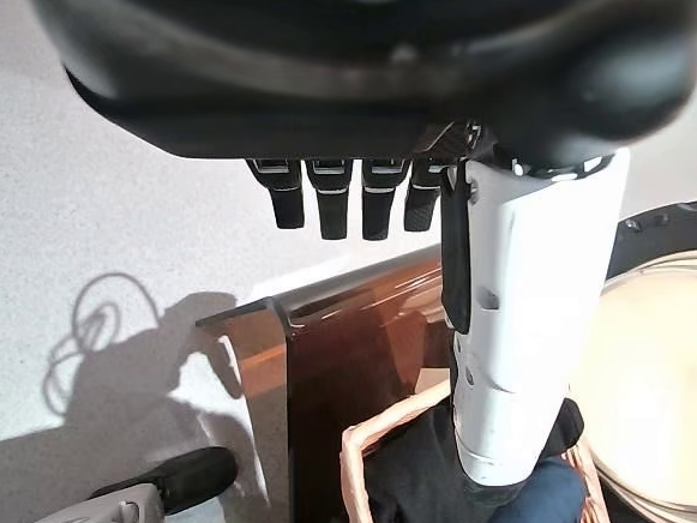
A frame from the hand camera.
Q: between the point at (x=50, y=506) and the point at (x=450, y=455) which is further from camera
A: The point at (x=50, y=506) is further away.
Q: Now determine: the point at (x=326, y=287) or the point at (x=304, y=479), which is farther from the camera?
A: the point at (x=304, y=479)
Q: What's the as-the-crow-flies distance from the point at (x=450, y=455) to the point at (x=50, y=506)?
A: Approximately 52.5 centimeters.
